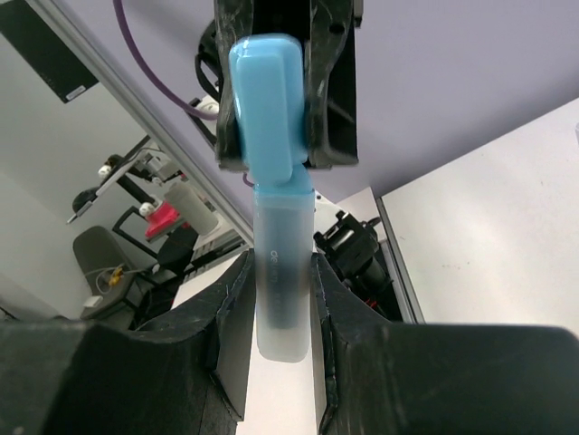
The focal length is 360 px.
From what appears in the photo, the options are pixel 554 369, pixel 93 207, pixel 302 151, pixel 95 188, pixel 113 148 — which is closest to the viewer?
pixel 554 369

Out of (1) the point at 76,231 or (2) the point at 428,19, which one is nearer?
(2) the point at 428,19

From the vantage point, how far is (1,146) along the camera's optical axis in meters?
2.193

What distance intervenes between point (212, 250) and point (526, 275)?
825 mm

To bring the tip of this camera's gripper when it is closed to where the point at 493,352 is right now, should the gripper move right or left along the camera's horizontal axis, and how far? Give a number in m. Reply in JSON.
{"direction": "right", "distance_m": 0.024}

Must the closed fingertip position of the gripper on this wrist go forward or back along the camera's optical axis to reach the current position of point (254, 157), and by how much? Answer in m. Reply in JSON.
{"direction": "back", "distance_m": 0.029}

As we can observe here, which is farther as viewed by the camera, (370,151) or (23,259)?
(23,259)

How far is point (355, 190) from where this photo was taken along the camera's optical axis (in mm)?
829

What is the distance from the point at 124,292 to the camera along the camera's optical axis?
2416 millimetres

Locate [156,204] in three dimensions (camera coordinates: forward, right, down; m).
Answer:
(1.435, -0.569, -0.043)

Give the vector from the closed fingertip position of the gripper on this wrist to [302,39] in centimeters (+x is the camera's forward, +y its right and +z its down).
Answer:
(4.2, 0.9, -11.4)

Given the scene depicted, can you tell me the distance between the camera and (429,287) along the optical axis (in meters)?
0.538

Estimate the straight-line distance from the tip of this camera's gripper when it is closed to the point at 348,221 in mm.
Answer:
374

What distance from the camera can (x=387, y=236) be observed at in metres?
0.676

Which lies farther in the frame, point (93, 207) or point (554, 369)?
point (93, 207)

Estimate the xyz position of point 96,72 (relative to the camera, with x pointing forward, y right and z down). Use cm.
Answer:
(65.0, -37.2, -26.2)

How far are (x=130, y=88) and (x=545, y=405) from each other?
2.565 ft

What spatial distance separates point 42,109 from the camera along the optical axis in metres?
2.072

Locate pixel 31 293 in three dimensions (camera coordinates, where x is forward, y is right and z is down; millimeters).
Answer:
(2290, -1737, 509)

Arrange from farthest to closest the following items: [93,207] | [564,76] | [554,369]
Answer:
[93,207], [564,76], [554,369]

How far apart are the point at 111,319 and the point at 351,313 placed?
290.5cm

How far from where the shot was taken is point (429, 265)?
568mm

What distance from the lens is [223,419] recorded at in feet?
0.277

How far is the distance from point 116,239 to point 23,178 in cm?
70.2

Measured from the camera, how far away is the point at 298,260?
0.458 ft

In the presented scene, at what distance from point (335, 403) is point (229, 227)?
1069 mm

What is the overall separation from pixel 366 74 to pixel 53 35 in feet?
2.184
